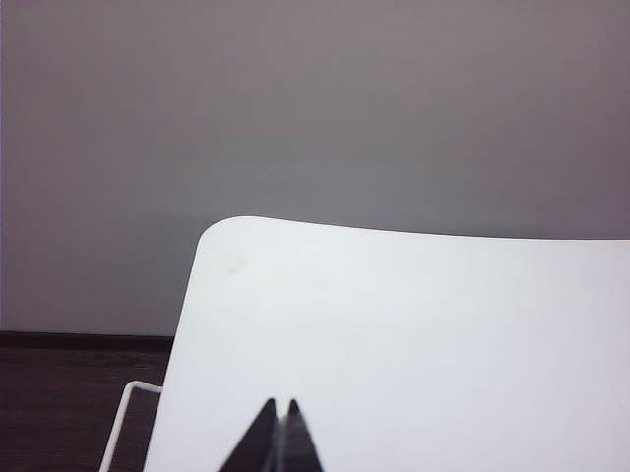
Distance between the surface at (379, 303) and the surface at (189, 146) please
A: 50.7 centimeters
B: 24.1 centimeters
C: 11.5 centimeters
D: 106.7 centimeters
A
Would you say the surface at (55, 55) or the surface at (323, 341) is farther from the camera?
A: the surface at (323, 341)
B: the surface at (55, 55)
B
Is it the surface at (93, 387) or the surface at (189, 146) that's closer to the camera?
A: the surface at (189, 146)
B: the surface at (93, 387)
A
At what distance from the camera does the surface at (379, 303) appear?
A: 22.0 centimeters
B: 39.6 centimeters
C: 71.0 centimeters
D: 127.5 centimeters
B
